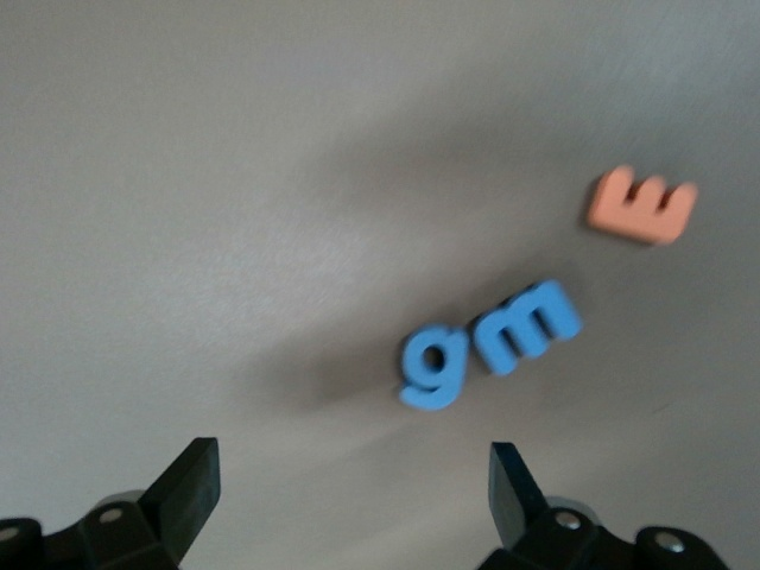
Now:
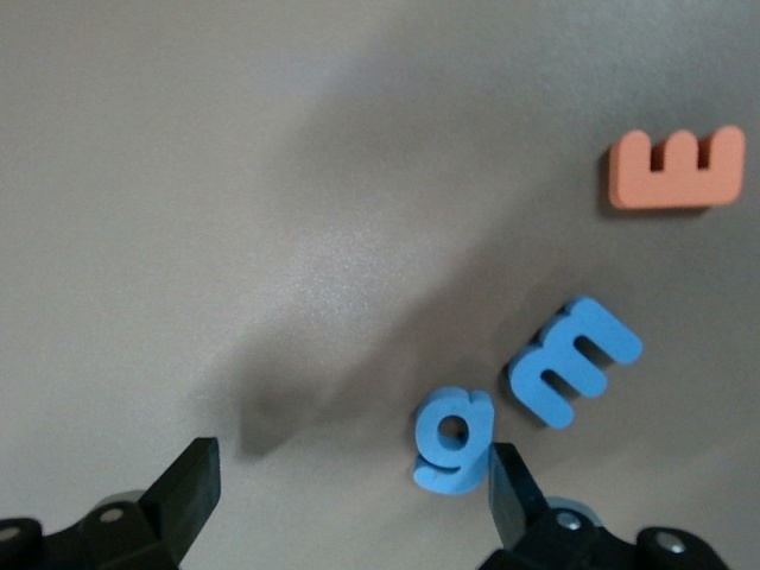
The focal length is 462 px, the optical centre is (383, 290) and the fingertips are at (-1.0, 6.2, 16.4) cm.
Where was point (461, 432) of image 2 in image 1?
[438, 361]
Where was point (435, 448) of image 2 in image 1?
[419, 371]
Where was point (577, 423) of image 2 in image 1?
[516, 374]
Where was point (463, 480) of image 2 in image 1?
[440, 398]
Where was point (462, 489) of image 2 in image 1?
[439, 405]
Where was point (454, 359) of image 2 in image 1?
[443, 302]
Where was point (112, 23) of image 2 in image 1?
out of view
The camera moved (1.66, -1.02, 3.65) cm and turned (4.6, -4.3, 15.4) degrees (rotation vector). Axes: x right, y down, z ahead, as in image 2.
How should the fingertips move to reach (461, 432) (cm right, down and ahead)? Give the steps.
Match in image 1: (438, 361)
Lens distortion: small
Without the rotation = (438, 361) rotated by (-4.6, 4.3, -15.4) degrees = (497, 378)
Disparity in y = 378 − 432 = -54 px
Pixels from centre = 378 − 290 = 88 px
Depth = (focal length × move down − pixels from centre × move ahead) / disparity = (462 × (-1.02) − 88 × 3.65) / (-54) = (-471.24 − 321.2) / (-54) = -792.44 / (-54) = 14.7 cm
Right of the camera = (x − centre x) × depth / focal length = (461 − 383) × 14.7 / 462 = 2.5 cm
Down from the camera = (y − centre y) × depth / focal length = (432 − 290) × 14.7 / 462 = 4.5 cm
From the fingertips = (right, down, depth) − fingertips = (2.5, 4.5, 14.7) − (-1.0, 6.2, 16.4) = (3.5, -1.7, -1.7) cm
Between the fingers? maybe
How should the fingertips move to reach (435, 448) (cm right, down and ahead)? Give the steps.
Match in image 1: (419, 371)
Lens distortion: small
Without the rotation = (419, 371) rotated by (-4.6, 4.3, -15.4) degrees = (481, 393)
Disparity in y = 393 − 448 = -55 px
Pixels from centre = 393 − 290 = 103 px
Depth = (focal length × move down − pixels from centre × move ahead) / disparity = (462 × (-1.02) − 103 × 3.65) / (-55) = (-471.24 − 375.95) / (-55) = -847.19 / (-55) = 15.4 cm
Right of the camera = (x − centre x) × depth / focal length = (435 − 383) × 15.4 / 462 = 1.7 cm
Down from the camera = (y − centre y) × depth / focal length = (448 − 290) × 15.4 / 462 = 5.3 cm
From the fingertips = (right, down, depth) − fingertips = (1.7, 5.3, 15.4) − (-1.0, 6.2, 16.4) = (2.7, -0.9, -1.0) cm
Between the fingers? maybe
